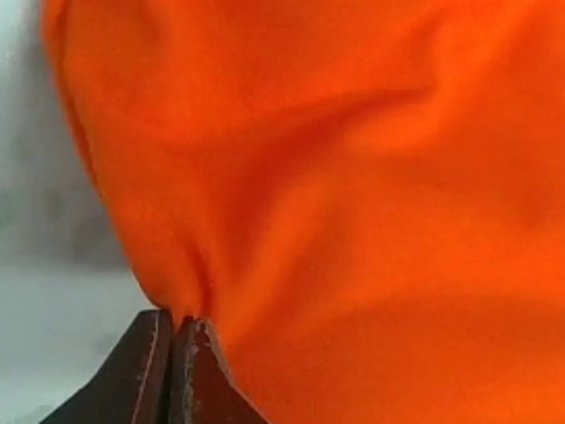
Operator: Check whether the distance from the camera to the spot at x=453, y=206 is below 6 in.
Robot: nope
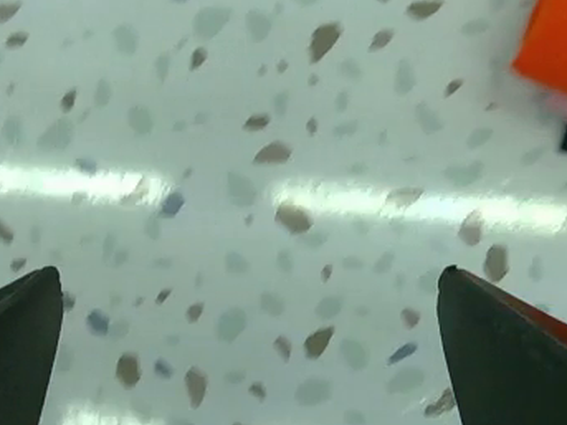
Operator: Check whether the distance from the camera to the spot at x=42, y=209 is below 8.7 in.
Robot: nope
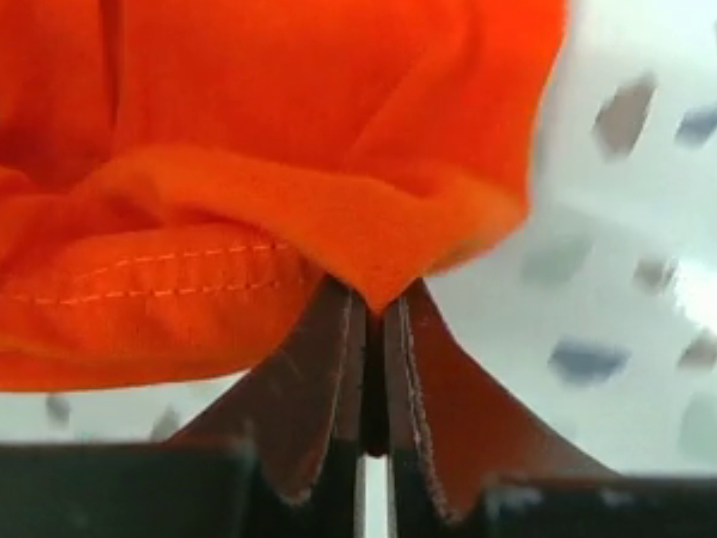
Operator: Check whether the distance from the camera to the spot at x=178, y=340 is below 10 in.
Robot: yep
